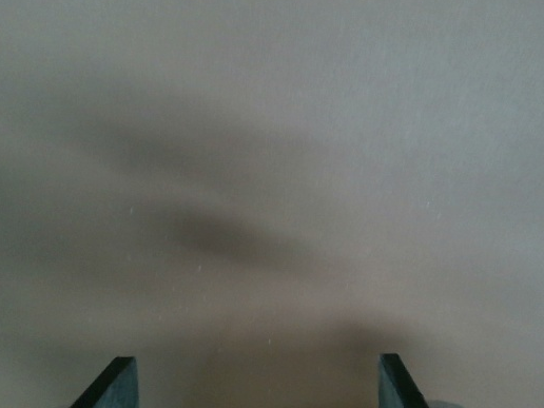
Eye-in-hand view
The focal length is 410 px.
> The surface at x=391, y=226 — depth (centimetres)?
28.6
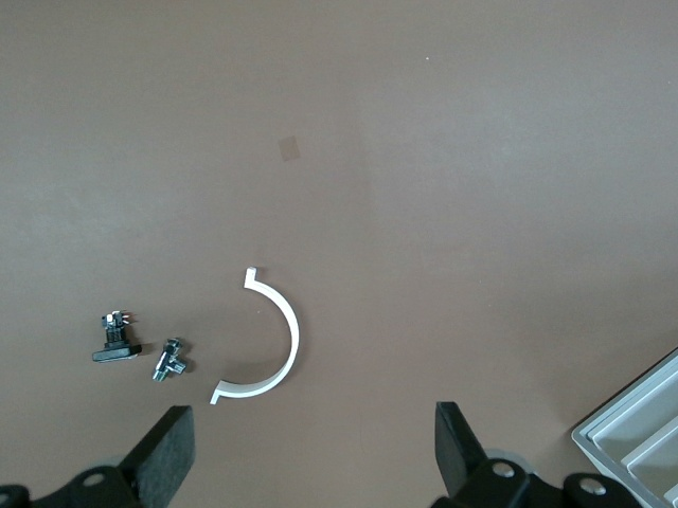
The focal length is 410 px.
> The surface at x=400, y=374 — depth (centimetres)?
57.5
